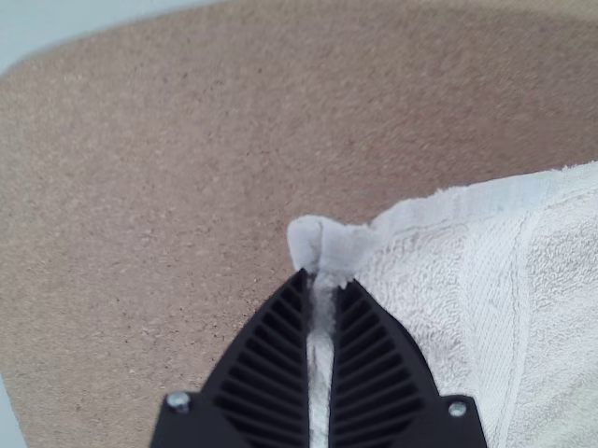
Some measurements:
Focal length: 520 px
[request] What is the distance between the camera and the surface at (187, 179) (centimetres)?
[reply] around 17 cm
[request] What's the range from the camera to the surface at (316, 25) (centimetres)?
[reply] around 18 cm
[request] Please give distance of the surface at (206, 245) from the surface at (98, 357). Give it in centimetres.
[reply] around 6 cm
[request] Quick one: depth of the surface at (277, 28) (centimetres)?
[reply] around 17 cm
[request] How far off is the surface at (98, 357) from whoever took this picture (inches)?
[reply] around 7 in
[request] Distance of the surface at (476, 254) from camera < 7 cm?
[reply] no
